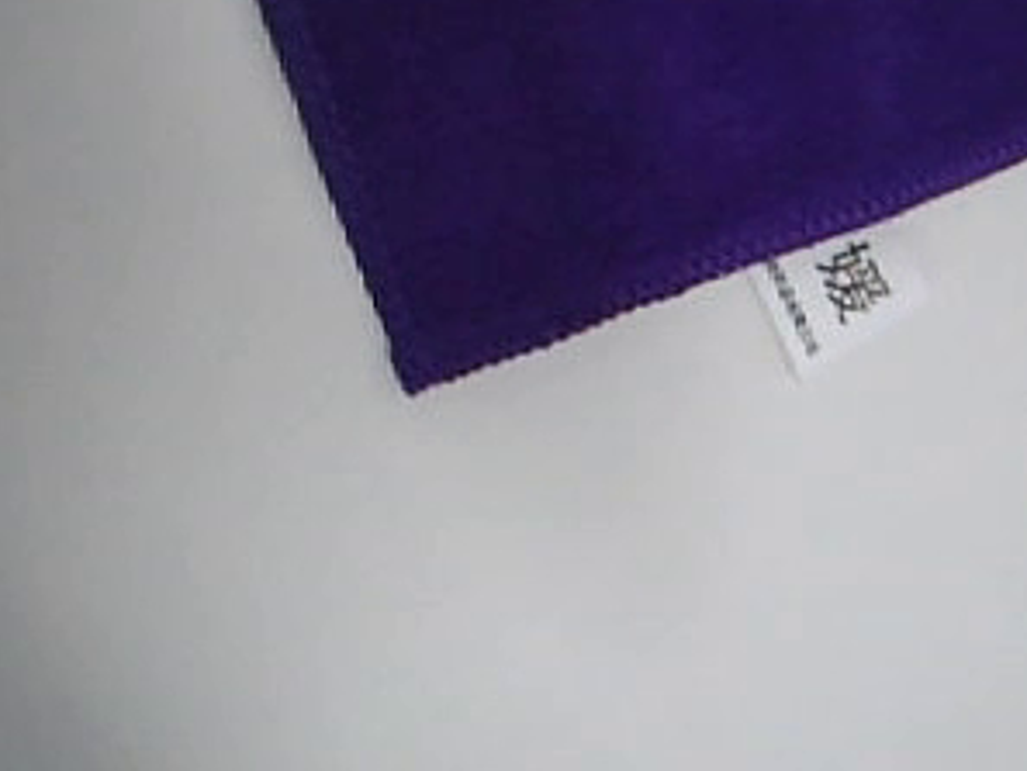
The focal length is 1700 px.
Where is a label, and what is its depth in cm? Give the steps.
Pixel: (845, 292)
Edge pixels: (819, 247), (866, 340)
Apparent size = sqrt((866 - 819)^2 + (340 - 247)^2) = 104 px
Actual size: about 1.6 cm
Distance from the camera = focal length * actual size / apparent size = 1700 * 1.6 / 104 = 26.2 cm
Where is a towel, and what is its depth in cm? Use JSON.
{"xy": [624, 43], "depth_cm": 23.8}
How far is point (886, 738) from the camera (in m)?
0.284
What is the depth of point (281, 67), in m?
0.222
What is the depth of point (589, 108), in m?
0.238
